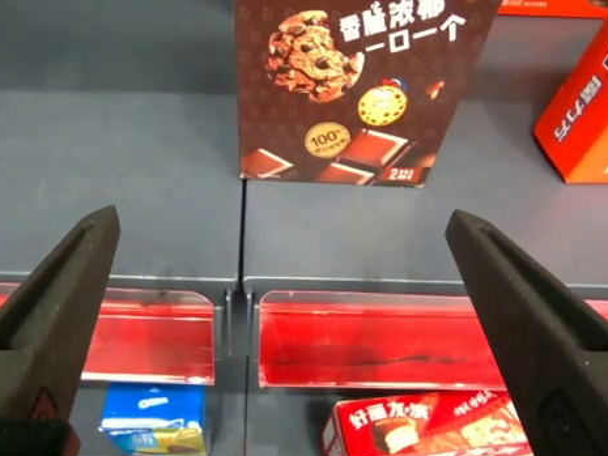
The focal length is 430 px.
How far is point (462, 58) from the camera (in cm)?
16.4
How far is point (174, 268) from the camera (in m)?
0.187
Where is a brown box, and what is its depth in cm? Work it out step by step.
Location: (364, 85)
Endpoints: (238, 93), (462, 93)
Size in pixels = 462 - 238 = 224 px
True size ≈ 9.3 cm
Depth = focal length · true size / size in pixels = 430 · 9.3 / 224 = 17.9 cm
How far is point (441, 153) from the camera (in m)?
0.234
